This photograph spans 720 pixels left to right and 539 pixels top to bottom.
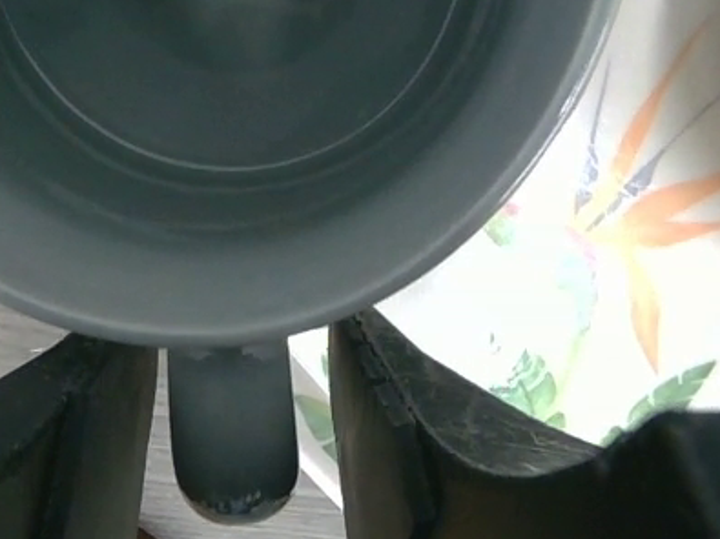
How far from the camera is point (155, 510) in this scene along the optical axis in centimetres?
20.6

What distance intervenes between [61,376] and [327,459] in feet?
0.323

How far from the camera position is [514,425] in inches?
3.50

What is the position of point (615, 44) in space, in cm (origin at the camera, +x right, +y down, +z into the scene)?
(5.2, -4.7, 16.8)

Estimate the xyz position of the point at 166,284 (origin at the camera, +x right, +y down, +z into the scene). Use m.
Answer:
(-0.022, 0.002, 0.086)

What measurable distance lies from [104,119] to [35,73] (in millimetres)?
11

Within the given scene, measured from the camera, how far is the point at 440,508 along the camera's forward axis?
0.221 ft

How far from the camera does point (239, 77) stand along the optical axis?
0.357 feet

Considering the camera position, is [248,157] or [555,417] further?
[555,417]

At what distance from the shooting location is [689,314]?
0.195 metres

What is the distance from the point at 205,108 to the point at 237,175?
11 millimetres

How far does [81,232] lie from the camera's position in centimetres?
8.8

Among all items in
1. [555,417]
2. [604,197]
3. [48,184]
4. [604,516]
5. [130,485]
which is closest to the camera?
[604,516]

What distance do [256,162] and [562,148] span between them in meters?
0.089

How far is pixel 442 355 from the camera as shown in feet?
0.631

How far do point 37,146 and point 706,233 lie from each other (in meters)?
0.149

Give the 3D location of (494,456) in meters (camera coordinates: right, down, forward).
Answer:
(0.012, 0.017, 0.074)

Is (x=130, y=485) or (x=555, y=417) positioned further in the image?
(x=555, y=417)

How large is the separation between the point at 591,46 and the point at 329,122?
4.0 centimetres

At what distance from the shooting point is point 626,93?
0.566ft

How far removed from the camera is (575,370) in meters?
0.198

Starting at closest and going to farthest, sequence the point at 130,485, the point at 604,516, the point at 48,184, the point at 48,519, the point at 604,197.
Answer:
the point at 604,516 < the point at 48,519 < the point at 48,184 < the point at 130,485 < the point at 604,197

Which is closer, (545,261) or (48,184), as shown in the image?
(48,184)
